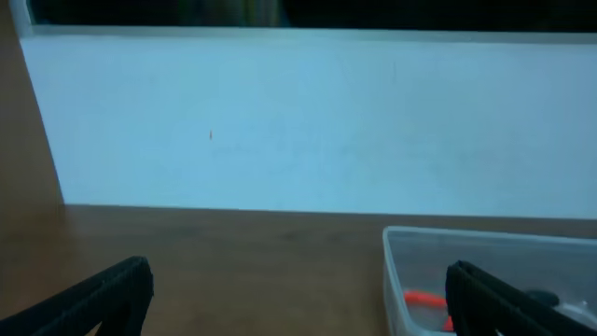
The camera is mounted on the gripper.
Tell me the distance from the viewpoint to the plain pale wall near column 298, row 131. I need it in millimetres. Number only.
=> 603
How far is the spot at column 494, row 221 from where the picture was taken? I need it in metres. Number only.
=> 0.650
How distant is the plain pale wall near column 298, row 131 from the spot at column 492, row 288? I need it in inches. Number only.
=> 21.3
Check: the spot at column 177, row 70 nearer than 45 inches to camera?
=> yes
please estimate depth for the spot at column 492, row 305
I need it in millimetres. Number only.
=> 72
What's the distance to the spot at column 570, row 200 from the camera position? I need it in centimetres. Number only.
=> 65.1
